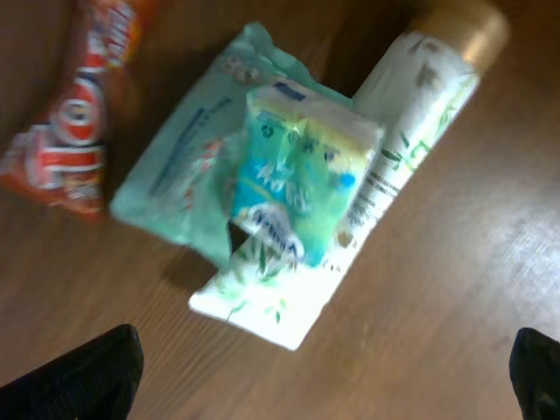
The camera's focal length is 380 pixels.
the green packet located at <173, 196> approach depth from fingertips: 109 mm
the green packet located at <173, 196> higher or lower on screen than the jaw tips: higher
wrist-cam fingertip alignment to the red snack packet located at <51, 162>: left by 140 mm, up by 13 mm
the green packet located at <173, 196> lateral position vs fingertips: left by 79 mm
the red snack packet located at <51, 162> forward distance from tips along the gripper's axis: 111 mm
